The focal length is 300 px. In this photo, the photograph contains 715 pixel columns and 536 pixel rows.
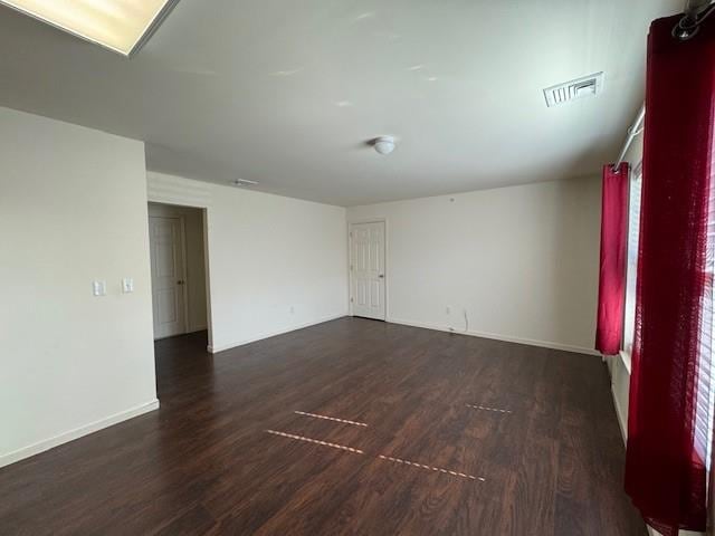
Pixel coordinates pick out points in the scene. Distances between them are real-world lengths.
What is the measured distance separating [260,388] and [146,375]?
1.02m

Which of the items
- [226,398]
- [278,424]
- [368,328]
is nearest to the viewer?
[278,424]

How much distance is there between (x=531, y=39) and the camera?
1.37 metres

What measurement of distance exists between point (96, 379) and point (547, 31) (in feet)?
12.0

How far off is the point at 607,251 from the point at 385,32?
2.71 meters

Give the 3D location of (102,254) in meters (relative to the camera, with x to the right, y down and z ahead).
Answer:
(-2.05, -0.11, 2.44)

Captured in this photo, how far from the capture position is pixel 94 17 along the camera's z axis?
1233mm

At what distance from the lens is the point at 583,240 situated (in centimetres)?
400

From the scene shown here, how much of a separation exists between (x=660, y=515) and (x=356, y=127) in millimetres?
2503

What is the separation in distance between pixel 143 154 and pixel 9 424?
2.19 m

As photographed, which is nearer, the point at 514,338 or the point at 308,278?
the point at 514,338

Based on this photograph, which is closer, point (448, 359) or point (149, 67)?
point (149, 67)

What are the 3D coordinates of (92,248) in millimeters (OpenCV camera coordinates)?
(-2085, -154, 2385)

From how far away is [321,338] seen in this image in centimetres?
486

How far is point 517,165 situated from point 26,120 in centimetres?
427

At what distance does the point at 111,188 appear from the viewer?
2486 millimetres

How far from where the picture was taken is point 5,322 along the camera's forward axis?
6.62 ft

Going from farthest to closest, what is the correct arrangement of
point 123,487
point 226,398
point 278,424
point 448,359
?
point 448,359
point 226,398
point 278,424
point 123,487

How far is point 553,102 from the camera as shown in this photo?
194 centimetres

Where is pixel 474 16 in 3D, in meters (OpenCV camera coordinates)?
(0.47, -1.02, 1.23)

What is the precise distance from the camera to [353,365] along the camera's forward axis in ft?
12.2

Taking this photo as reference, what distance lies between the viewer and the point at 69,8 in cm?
119

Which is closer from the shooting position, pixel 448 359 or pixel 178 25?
pixel 178 25
